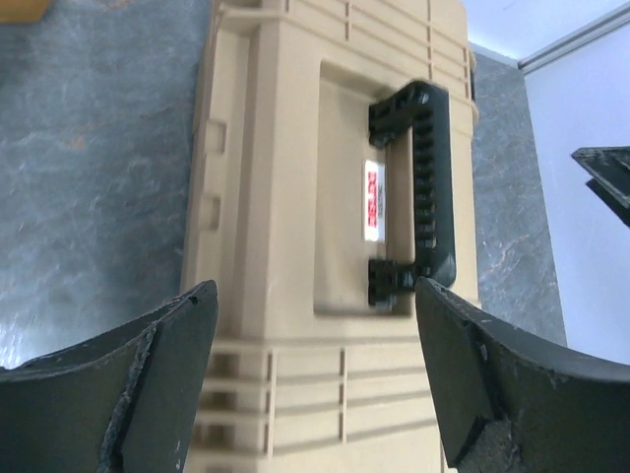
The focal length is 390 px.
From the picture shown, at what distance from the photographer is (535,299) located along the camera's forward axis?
74.6 centimetres

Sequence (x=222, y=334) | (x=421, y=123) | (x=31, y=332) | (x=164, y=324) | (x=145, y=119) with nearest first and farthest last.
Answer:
1. (x=164, y=324)
2. (x=222, y=334)
3. (x=421, y=123)
4. (x=31, y=332)
5. (x=145, y=119)

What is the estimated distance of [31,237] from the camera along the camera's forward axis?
0.334 metres

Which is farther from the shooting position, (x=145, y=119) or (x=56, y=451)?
(x=145, y=119)

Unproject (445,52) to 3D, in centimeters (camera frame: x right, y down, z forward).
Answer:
(10.7, -15.8, 32.8)

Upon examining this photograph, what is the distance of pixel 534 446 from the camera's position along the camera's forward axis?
2.69 inches

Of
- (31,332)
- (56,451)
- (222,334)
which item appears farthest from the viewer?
(31,332)

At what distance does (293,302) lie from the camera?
0.219 metres

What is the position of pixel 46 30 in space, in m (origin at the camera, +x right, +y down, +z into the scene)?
(-0.261, -0.197, 0.364)

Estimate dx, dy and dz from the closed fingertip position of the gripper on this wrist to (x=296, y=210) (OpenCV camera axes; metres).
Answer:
(-0.012, -0.036, 0.080)

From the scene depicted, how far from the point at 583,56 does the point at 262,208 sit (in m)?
0.879

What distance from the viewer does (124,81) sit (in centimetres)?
39.5

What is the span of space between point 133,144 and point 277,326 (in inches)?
11.19

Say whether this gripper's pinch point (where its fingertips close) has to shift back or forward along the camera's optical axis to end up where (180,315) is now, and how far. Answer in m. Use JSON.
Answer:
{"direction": "back", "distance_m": 0.038}

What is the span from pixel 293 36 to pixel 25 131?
0.269 metres

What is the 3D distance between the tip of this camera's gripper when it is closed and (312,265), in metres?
0.080

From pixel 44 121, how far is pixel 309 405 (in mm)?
348

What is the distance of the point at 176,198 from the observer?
407mm

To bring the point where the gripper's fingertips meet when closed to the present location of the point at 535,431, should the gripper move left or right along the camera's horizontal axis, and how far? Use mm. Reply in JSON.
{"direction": "right", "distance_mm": 39}

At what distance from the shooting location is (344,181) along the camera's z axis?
27.0 centimetres

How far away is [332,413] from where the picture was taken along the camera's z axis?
0.726 feet

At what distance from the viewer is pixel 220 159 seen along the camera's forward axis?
0.236 metres

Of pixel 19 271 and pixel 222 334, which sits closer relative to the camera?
pixel 222 334

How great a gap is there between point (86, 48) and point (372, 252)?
13.83 inches

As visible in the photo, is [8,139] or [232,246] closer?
[232,246]

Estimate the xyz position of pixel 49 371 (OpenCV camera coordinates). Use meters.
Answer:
(-0.046, 0.023, 0.065)

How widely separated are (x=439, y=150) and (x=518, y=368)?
18.6cm
